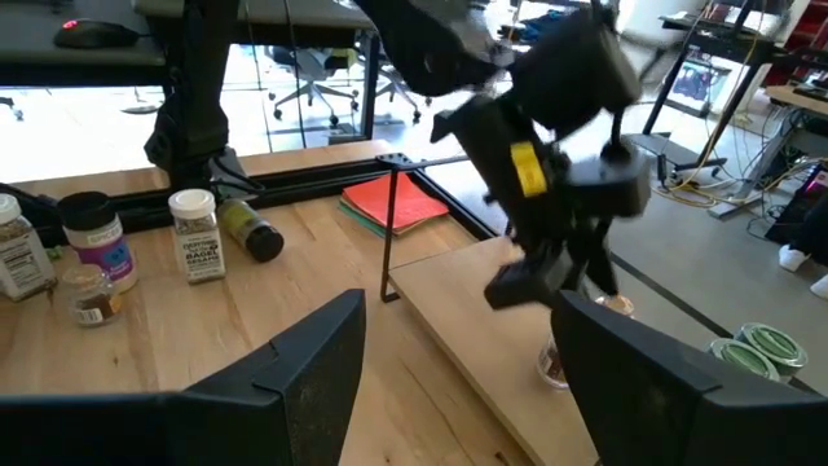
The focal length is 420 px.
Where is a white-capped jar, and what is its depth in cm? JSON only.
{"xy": [199, 251], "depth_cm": 47.7}
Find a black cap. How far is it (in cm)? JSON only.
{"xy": [84, 207], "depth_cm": 41.9}
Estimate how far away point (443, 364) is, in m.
0.46
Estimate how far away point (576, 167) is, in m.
0.32
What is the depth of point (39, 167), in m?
2.00
